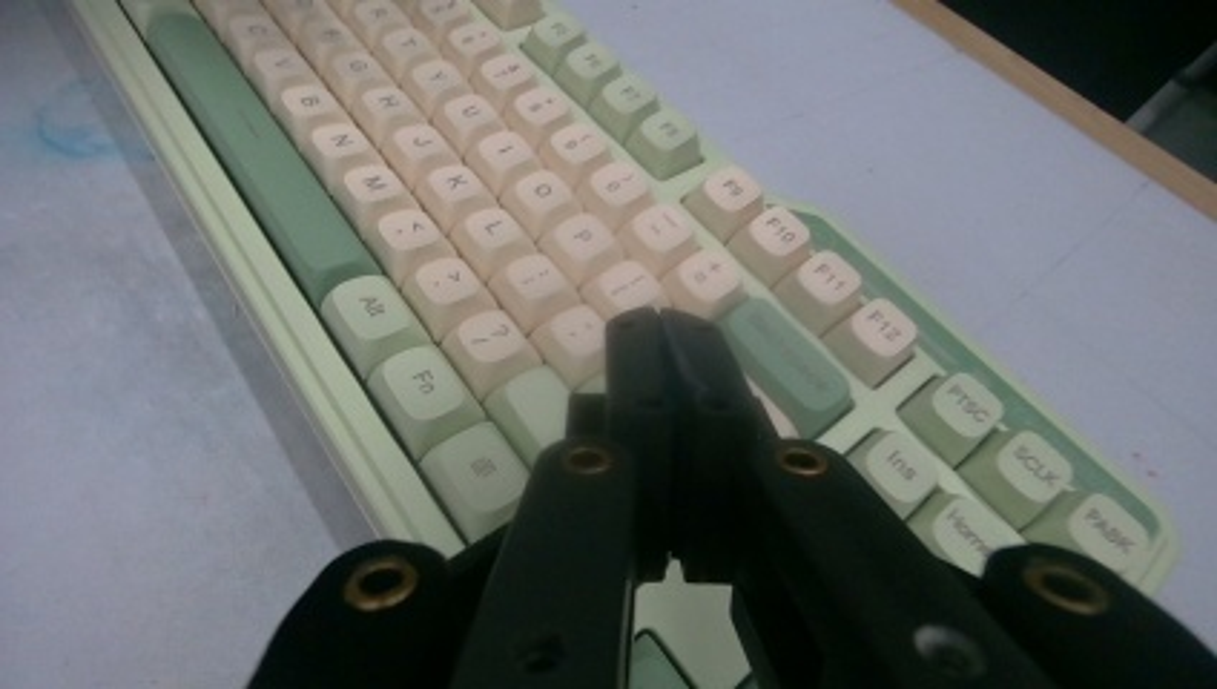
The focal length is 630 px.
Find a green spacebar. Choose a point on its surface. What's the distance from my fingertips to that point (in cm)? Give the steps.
Where the fingertips would meet: pixel (656, 380), depth ≈ 11.2 cm
Green spacebar: pixel (314, 239), depth ≈ 15.1 cm
Ahead = object depth - fingertip depth = 15.1 - 11.2 = 3.9 cm
Right of the fingertips ≈ -8.0 cm
Down from the fingertips ≈ -3.2 cm
Distance = √(ahead² + right² + down²) = √(3.9² + (-8.0)² + (-3.2)²) = 9.5 cm
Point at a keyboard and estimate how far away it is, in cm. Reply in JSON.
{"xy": [457, 193], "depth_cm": 16.6}
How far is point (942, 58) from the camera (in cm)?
34.5
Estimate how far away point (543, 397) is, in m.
0.137
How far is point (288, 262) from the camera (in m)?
0.153
